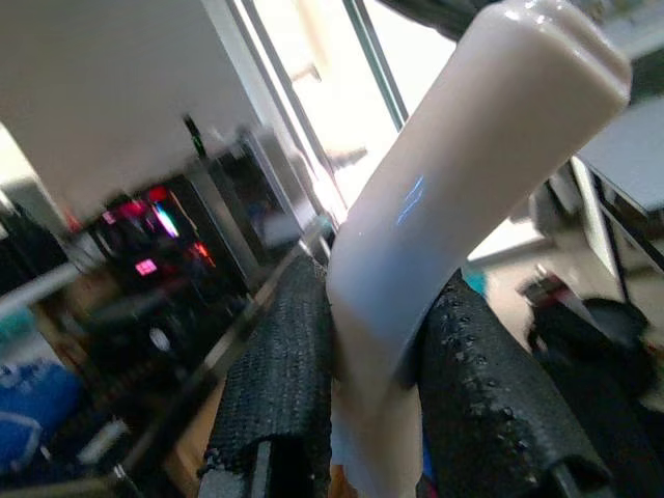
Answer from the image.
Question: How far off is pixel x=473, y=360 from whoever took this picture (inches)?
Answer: 2.4

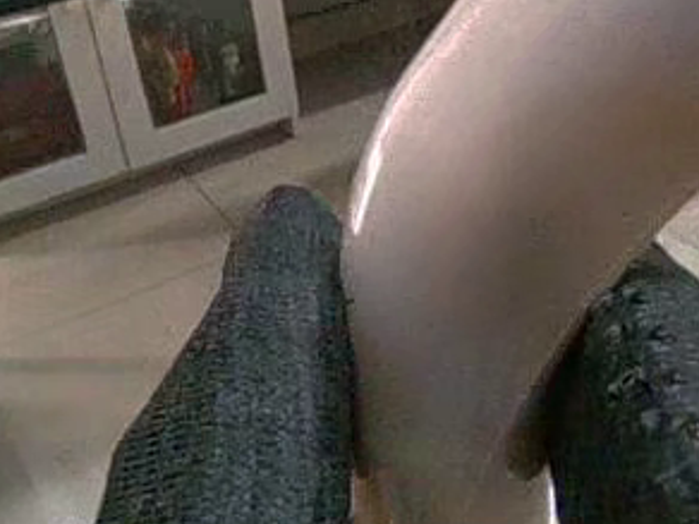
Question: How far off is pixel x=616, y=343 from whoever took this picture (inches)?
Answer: 2.9

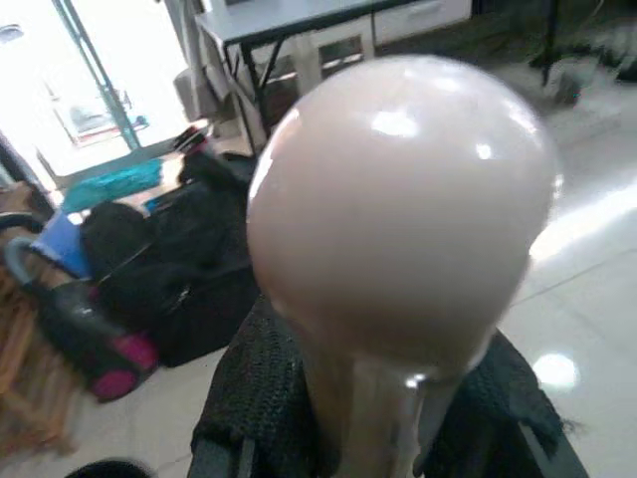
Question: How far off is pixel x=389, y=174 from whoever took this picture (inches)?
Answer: 2.0

